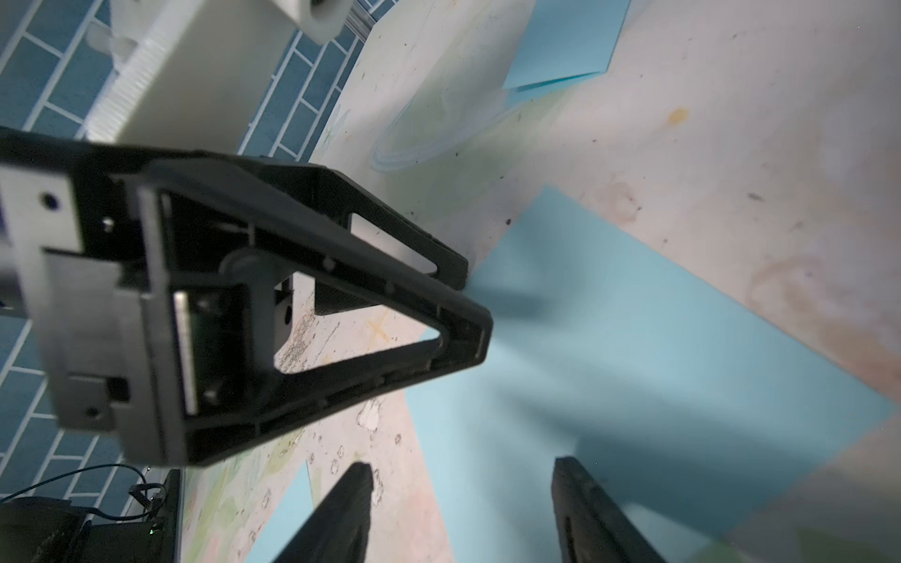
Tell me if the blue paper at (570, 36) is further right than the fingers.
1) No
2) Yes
2
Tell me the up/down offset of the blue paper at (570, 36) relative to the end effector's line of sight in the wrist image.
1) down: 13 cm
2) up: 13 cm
2
